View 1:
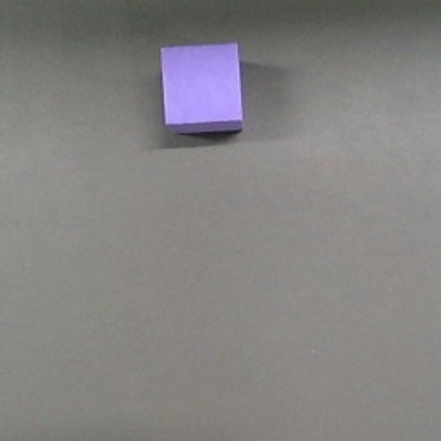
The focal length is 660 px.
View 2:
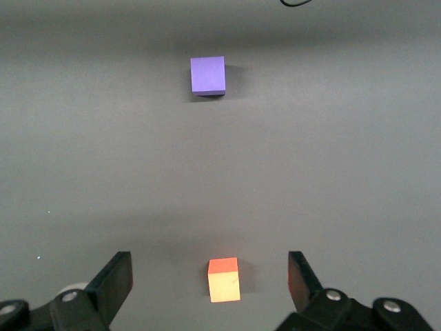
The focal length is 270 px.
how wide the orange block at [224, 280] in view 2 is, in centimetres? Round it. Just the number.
6

